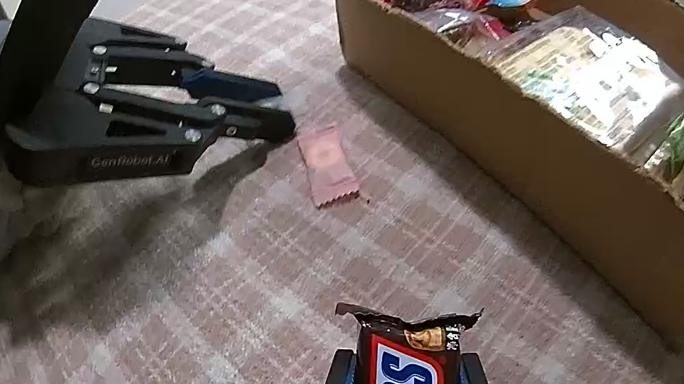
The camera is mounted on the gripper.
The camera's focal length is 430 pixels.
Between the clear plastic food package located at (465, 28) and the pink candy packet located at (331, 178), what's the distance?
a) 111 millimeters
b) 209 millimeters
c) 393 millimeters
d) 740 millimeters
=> a)
